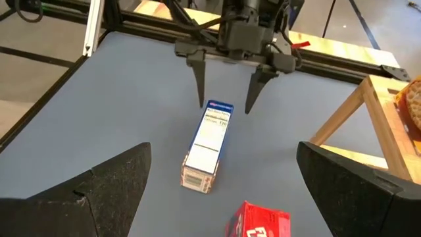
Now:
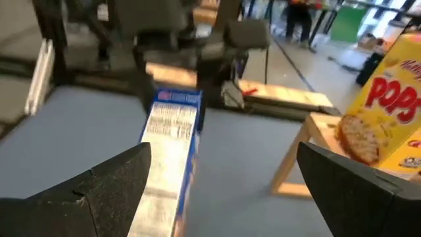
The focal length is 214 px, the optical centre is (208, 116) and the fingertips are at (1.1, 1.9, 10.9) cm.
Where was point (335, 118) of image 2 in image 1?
[399, 82]
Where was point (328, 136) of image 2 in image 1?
[386, 103]
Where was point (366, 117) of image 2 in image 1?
out of view
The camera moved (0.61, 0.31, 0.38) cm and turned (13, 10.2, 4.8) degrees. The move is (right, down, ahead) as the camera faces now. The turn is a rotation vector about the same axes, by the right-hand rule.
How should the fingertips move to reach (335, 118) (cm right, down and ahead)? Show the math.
Same point in image 1: (399, 82)
Lens distortion: small
Without the rotation = (399, 82) rotated by (-13, -10.2, -4.8) degrees = (336, 120)
Parallax in y = 120 - 118 = 2 px, too small to triangulate
Depth by eye: about 29.3 cm
Right of the camera: about 17.6 cm
Down from the camera: about 0.2 cm
Offset = (right, down, depth) - fingertips = (17.6, 0.2, 29.3) - (1.1, 1.9, 10.9) = (16.5, -1.7, 18.4) cm
Would closing now pinch that exact spot? no
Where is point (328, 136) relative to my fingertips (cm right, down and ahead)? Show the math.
Same point in image 1: (386, 103)
Lens distortion: small
Without the rotation = (386, 103) rotated by (-13, -10.2, -4.8) degrees = (330, 139)
Parallax in y = 139 - 136 = 3 px, too small to triangulate
Depth by eye: about 25.8 cm
Right of the camera: about 14.7 cm
Down from the camera: about 2.4 cm
Offset = (right, down, depth) - fingertips = (14.7, 2.4, 25.8) - (1.1, 1.9, 10.9) = (13.6, 0.5, 14.9) cm
Would closing now pinch that exact spot? no
